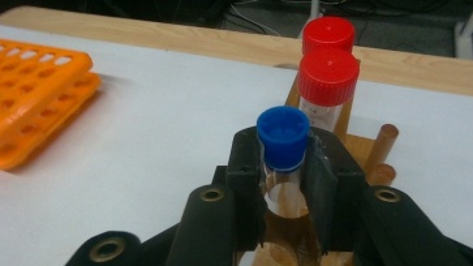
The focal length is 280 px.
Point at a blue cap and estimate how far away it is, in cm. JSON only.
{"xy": [283, 121], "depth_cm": 8.9}
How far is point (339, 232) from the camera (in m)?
0.076
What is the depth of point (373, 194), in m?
0.069
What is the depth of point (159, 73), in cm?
32.6
